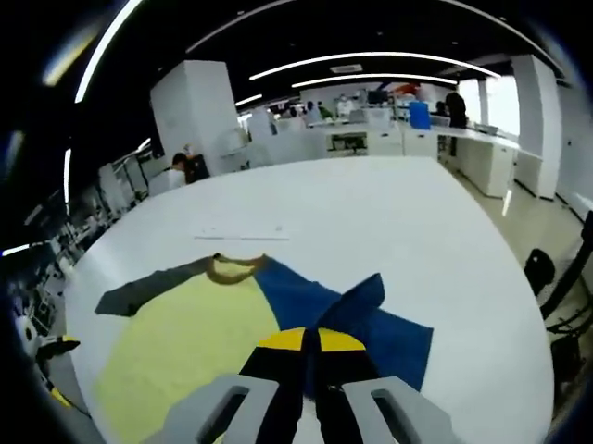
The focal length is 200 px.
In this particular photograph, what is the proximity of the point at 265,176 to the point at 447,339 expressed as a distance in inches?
31.47

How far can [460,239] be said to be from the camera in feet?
0.89

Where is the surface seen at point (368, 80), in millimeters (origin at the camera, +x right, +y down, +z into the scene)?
(1739, -4386, 3986)

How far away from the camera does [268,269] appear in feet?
1.03

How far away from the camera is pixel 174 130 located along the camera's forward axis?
2248 millimetres

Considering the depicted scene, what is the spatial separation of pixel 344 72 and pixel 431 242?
600.0cm

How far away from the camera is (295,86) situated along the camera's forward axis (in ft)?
14.58

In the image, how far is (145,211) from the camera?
3.096ft

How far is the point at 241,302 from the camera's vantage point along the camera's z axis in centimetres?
26.4

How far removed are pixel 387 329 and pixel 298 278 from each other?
0.15 meters

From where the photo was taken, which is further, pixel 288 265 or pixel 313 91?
pixel 313 91

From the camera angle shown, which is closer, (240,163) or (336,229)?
(336,229)

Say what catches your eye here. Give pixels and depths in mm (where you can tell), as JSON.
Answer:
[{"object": "blue sleeve", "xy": [371, 319], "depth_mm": 193}, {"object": "black chair", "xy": [542, 268]}]

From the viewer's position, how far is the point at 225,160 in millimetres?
2675

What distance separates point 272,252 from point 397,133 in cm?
198.6

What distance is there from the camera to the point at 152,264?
0.41 m

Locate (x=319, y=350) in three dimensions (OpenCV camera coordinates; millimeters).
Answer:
(6, 54, 82)

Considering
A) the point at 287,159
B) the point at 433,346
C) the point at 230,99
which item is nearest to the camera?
the point at 433,346
